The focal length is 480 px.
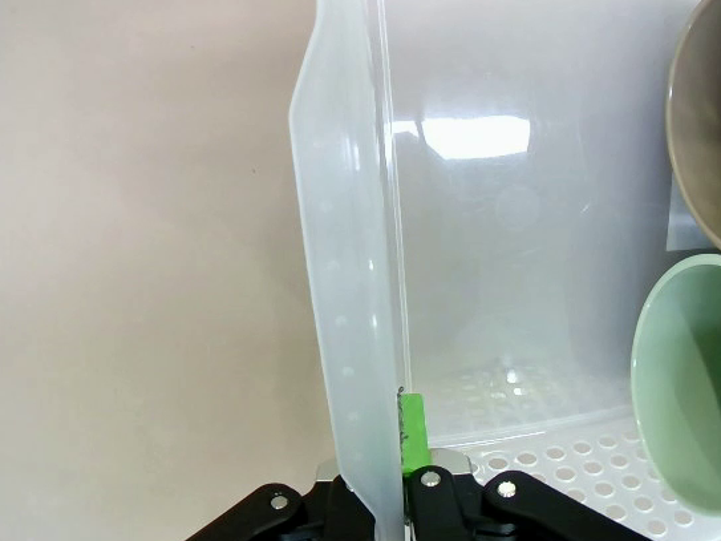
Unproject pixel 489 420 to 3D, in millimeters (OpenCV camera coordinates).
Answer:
(57, 67, 201)

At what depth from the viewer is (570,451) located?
191 millimetres

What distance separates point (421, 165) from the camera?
0.16 meters

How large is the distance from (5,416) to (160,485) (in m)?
0.11

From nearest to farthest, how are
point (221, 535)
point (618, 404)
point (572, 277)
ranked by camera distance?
point (221, 535) < point (572, 277) < point (618, 404)

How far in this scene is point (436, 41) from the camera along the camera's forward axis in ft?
0.49

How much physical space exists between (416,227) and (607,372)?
0.11 m

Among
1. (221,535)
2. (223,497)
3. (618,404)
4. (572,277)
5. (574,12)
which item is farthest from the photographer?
(223,497)

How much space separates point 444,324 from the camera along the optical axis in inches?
7.30

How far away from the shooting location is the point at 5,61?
16.4cm

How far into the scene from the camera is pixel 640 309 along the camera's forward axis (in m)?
0.19

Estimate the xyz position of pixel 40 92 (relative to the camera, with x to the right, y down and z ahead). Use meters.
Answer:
(-0.141, -0.078, 0.168)

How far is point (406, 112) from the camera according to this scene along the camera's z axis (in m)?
0.16

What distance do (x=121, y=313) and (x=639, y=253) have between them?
22.7 centimetres

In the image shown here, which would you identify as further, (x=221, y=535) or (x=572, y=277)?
(x=572, y=277)

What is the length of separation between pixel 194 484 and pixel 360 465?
0.590 feet

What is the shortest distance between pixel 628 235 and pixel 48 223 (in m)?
0.25

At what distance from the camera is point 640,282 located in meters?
0.18

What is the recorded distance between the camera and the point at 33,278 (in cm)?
19.8

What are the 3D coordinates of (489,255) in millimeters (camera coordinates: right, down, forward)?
(48, -6, 175)

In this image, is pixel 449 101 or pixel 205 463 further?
pixel 205 463

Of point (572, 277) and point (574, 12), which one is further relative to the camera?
point (572, 277)

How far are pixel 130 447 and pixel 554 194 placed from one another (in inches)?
9.32
